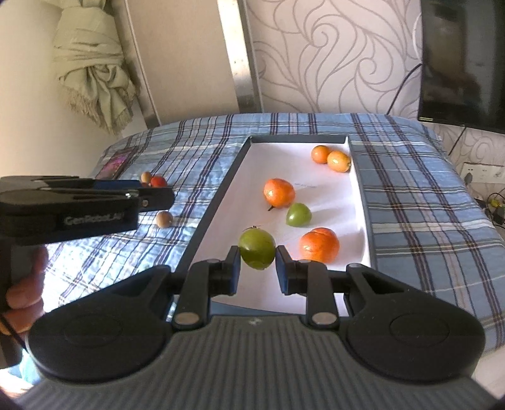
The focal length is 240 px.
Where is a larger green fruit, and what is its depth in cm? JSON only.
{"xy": [257, 249], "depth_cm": 13.9}
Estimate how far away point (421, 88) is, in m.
0.45
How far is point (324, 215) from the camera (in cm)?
28.1
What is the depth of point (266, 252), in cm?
13.9
